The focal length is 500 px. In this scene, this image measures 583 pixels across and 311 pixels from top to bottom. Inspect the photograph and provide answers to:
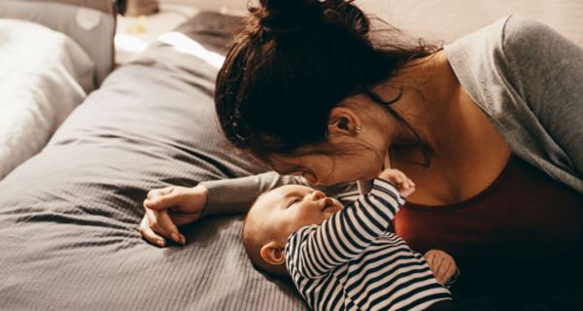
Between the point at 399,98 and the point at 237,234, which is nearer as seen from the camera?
the point at 399,98

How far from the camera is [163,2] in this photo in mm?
2316

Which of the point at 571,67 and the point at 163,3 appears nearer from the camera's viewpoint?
the point at 571,67

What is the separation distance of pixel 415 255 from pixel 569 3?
3.95 feet

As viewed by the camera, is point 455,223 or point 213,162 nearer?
point 455,223

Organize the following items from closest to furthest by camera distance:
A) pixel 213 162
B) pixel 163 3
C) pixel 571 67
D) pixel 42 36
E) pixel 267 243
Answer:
1. pixel 571 67
2. pixel 267 243
3. pixel 213 162
4. pixel 42 36
5. pixel 163 3

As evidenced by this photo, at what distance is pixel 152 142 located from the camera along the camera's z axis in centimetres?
118

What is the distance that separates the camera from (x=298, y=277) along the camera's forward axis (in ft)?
2.91

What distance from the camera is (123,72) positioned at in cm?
153

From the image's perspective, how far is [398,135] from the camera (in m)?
0.86

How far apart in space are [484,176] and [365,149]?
0.69ft

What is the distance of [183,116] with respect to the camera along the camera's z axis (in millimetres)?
1293

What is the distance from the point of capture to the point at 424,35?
1862 millimetres

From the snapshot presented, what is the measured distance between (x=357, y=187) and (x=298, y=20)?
1.74ft

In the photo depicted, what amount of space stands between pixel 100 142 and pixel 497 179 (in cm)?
87

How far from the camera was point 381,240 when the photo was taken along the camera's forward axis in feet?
3.01

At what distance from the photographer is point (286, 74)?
704 mm

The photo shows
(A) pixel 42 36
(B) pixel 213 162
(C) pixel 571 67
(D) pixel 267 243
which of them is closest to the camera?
(C) pixel 571 67

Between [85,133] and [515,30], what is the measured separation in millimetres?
961

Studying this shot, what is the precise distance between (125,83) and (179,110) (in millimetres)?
251

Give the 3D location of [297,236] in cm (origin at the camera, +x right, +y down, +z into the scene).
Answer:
(1, 15, 91)

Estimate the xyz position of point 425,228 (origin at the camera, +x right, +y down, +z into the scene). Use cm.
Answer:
(24, 13, 90)

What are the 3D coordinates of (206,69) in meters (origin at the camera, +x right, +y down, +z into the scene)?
(-0.26, -0.26, 1.52)
